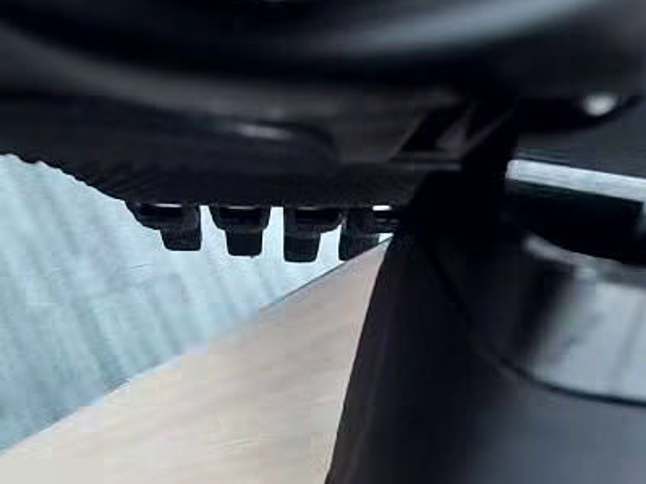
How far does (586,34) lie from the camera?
0.05 m

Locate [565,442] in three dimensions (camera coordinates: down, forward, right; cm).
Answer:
(1.9, 4.7, 2.3)

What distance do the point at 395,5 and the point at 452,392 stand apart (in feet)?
0.12

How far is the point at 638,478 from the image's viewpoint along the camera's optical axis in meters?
0.05

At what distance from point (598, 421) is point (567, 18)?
3.6cm

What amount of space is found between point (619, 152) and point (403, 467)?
0.134 feet

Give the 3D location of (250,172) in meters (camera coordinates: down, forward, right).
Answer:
(-0.009, 0.065, -0.010)

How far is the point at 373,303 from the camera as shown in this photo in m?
0.07

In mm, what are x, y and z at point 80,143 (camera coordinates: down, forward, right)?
(-11, 55, -28)

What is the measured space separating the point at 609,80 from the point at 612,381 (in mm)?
28

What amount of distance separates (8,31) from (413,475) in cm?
6.1

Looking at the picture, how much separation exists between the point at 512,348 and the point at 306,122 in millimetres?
30

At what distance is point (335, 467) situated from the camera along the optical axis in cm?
7.5

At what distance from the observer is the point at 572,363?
4.5cm

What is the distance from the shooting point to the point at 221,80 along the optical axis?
47mm

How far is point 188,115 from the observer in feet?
0.16

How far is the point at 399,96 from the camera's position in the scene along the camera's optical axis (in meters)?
0.05

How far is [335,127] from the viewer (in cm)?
5.2
